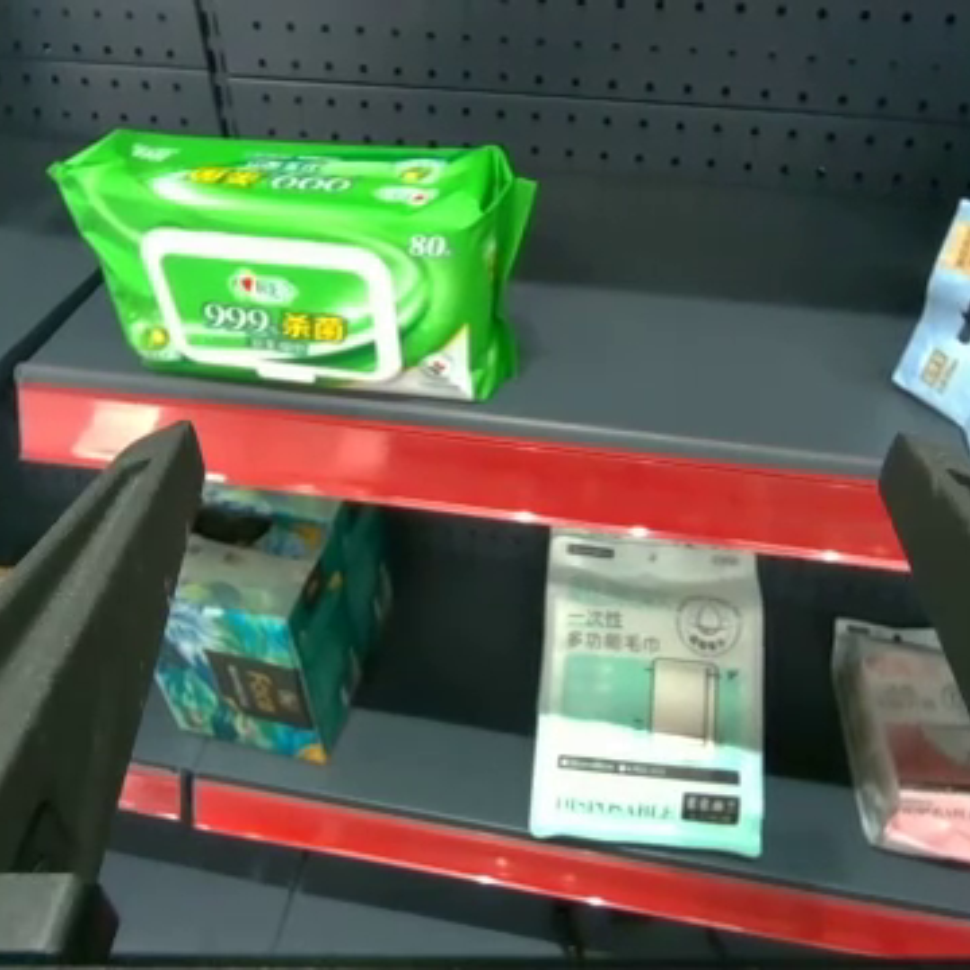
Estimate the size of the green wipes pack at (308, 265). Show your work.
True span ~ 19.3 cm
Opposite edges: (94, 256), (509, 274)
Span in pixels = sqrt((509 - 94)**2 + (274 - 256)**2) = 415 px
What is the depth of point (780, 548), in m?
0.404
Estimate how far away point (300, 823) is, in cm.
71.3
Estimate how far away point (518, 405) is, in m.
0.426
